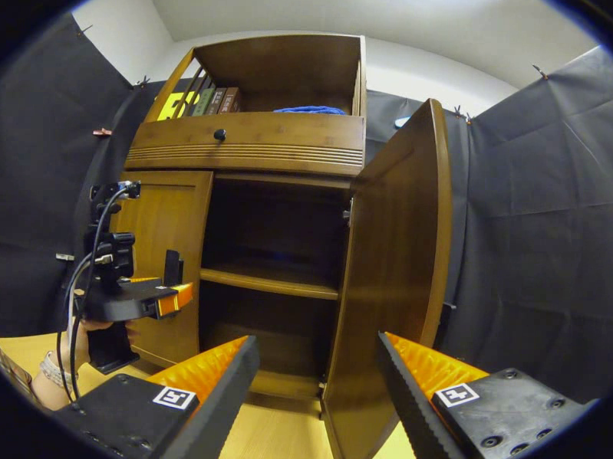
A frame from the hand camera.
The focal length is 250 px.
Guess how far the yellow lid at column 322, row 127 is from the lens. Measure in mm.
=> I don't see the yellow lid anywhere in the frame.
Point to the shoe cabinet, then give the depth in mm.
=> column 252, row 252, 767 millimeters
